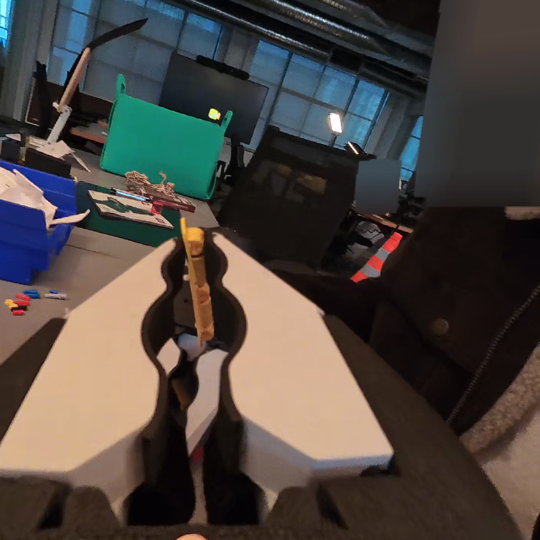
what depth is the spot at (170, 331) at
Roughly is fine. Write numbers in words. -> eleven centimetres
How much extra distance from the camera does the spot at (171, 119) have compared with the spot at (105, 203)? Roughly is fine. Write numbers in words. -> forty centimetres
What depth would a depth sensor at the camera report for the spot at (285, 309)? Roughly is fine. Write numbers in words. -> ten centimetres
Give me the range from the camera to the spot at (322, 374). Roughly is fine. Write numbers in words. -> eight centimetres
Which of these is closer to the viewer: the spot at (215, 519) or the spot at (36, 435)? -> the spot at (36, 435)
How far apart, point to point, are the spot at (215, 519) and the spot at (285, 309)? Roughly is fine. Write numbers in words. -> twenty-four centimetres
